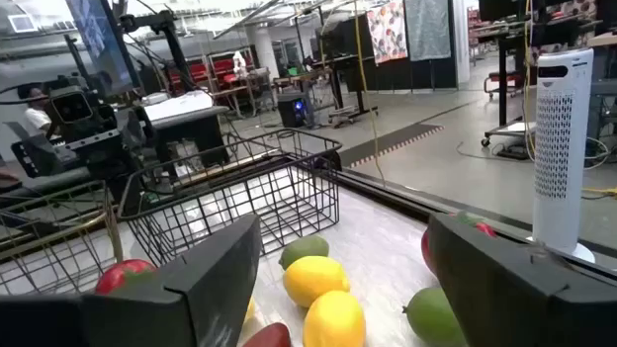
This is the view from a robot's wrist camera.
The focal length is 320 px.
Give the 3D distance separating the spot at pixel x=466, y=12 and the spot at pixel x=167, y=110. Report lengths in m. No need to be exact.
I'd say 5.08 m.

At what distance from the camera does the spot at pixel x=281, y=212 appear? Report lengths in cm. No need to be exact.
56 cm.

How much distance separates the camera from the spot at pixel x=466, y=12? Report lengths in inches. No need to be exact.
Depth: 186 in.

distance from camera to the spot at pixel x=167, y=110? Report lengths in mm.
Looks like 1097 mm.

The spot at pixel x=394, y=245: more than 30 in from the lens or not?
no

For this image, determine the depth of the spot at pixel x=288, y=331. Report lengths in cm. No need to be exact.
I'd say 29 cm.

